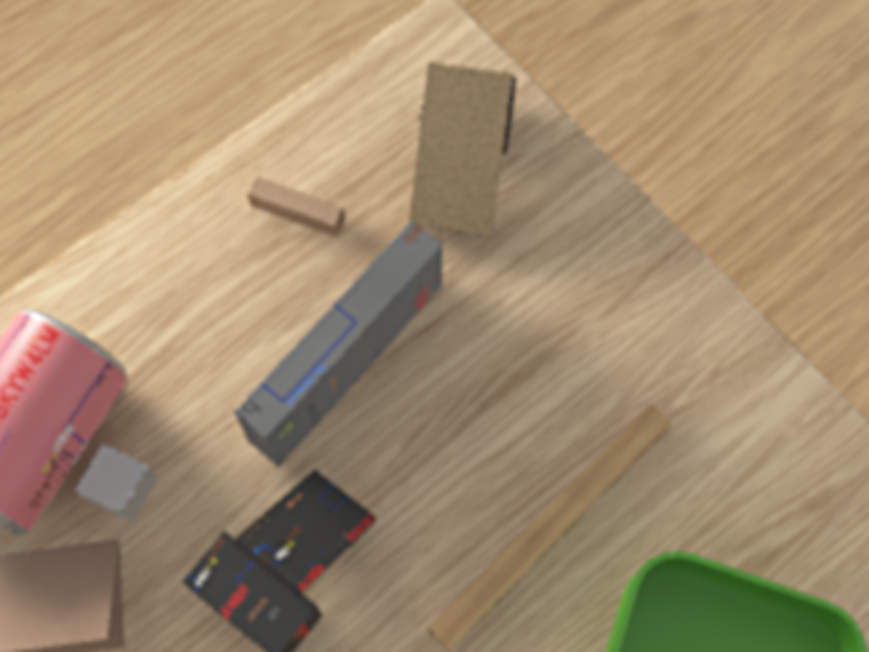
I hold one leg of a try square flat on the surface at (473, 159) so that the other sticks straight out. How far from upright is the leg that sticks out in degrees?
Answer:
34°
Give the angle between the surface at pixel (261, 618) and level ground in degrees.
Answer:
0°
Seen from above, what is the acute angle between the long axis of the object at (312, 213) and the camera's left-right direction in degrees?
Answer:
21°
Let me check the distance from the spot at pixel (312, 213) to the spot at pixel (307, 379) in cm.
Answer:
13 centimeters
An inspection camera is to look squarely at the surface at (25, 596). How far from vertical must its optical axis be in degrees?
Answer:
35°
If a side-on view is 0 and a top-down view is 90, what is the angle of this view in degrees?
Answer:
70°
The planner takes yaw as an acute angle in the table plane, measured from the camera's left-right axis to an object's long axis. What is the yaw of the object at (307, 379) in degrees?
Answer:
50°
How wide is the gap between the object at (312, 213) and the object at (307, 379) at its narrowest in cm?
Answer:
5 centimeters
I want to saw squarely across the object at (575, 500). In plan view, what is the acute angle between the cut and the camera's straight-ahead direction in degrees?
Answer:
45°
